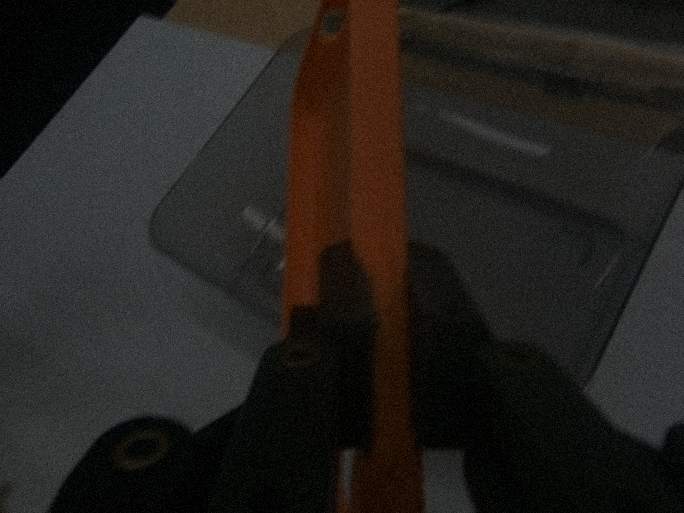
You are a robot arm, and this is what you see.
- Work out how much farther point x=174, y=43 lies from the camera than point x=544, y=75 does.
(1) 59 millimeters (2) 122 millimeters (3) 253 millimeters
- (3)
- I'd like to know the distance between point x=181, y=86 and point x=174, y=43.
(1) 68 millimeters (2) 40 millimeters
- (1)
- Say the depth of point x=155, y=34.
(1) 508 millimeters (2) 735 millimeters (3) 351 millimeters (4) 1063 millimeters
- (1)
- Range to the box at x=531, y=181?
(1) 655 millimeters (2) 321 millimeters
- (2)
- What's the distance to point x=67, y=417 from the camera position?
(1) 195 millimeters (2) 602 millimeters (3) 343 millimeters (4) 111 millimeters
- (3)
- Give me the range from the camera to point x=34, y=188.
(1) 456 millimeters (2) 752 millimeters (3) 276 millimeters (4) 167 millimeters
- (1)
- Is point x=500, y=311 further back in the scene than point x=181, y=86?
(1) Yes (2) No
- (2)
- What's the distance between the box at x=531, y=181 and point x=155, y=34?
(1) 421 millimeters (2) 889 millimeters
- (1)
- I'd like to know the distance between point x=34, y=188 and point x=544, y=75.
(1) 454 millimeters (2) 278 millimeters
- (1)
